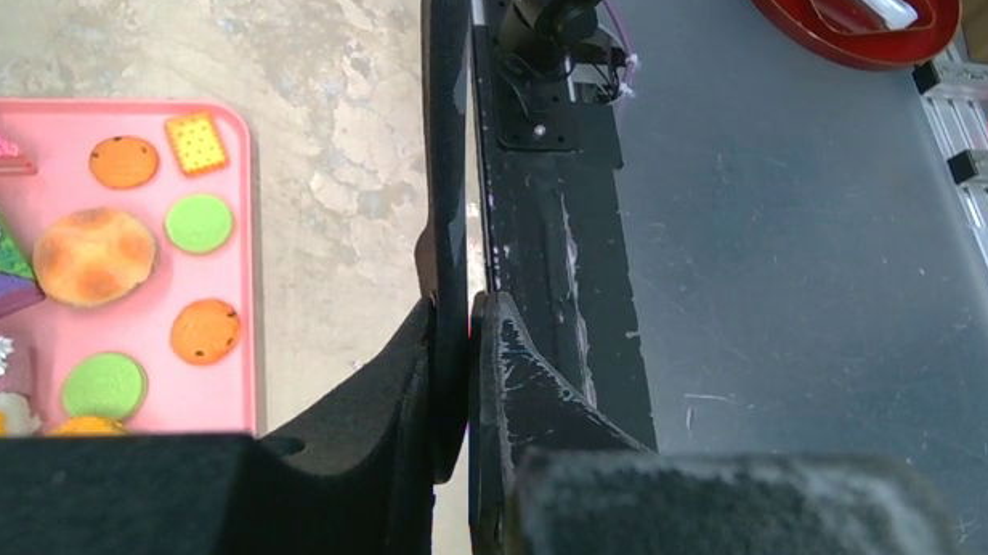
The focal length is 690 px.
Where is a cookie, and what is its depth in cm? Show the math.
Pixel: (202, 339)
Edges: (182, 309), (227, 353)
Size in the image = sqrt((227 - 182)^2 + (353 - 309)^2) = 63 px
Actual size: about 4.2 cm
Distance from the camera = focal length * actual size / size in the image = 690 * 4.2 / 63 = 46.0 cm
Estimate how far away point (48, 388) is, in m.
0.415
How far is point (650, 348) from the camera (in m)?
0.537
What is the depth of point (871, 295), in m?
0.624
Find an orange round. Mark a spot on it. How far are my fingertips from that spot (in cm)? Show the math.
Where the fingertips would meet: pixel (467, 309), depth: about 14.8 cm
Orange round: pixel (95, 249), depth: about 42.2 cm
Forward = object depth - fingertip depth = 42.2 - 14.8 = 27.4 cm
Right of the fingertips: about -24.5 cm
Down from the fingertips: about 1.0 cm
Total distance = sqrt(forward^2 + right^2 + down^2) = sqrt(27.4^2 + (-24.5)^2 + 1.0^2) = 36.8 cm
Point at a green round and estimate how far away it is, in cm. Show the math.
Pixel: (105, 387)
Edges: (63, 386), (146, 386)
Size in the image = 146 - 63 = 83 px
Actual size: about 4.7 cm
Distance from the camera = focal length * actual size / size in the image = 690 * 4.7 / 83 = 39.1 cm
